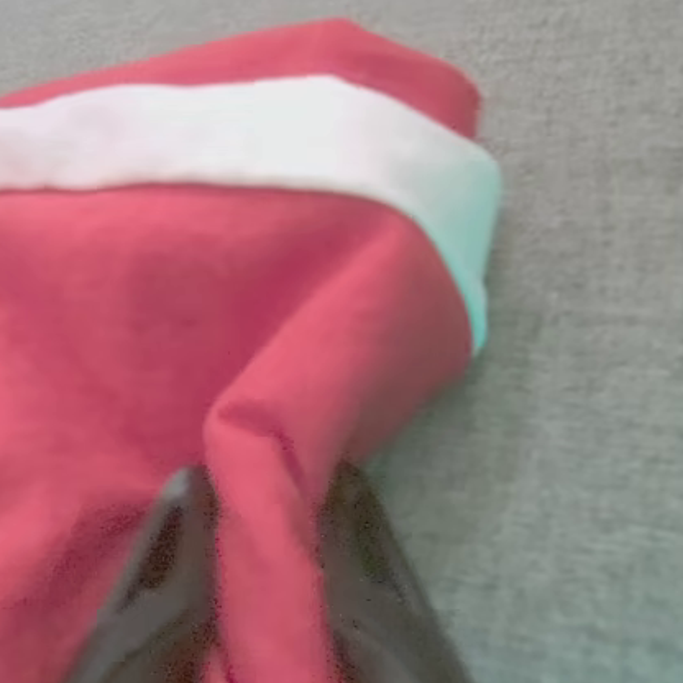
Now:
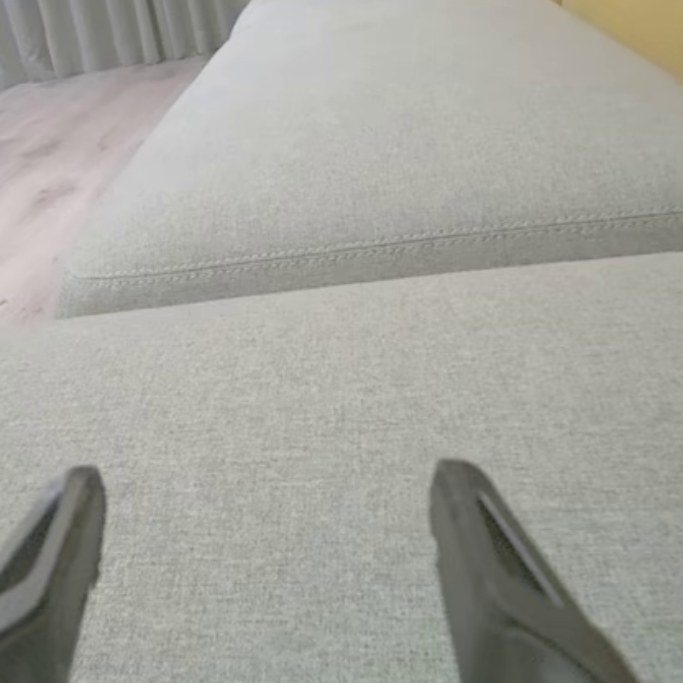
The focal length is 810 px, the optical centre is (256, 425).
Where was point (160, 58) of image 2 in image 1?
out of view
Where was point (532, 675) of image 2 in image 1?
on the gripper
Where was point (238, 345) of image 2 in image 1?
out of view
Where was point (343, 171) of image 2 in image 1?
out of view
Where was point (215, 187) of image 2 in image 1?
out of view
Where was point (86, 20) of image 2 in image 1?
out of view
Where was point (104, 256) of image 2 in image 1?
out of view
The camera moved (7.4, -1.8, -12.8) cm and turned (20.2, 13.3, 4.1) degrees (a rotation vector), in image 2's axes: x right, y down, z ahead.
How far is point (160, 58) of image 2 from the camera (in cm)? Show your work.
In image 1: out of view, so can't triangulate
Depth by eye ≈ 350.3 cm
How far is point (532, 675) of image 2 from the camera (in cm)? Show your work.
In image 1: it moves with the camera, so can't triangulate
Depth by eye ≈ 7.8 cm
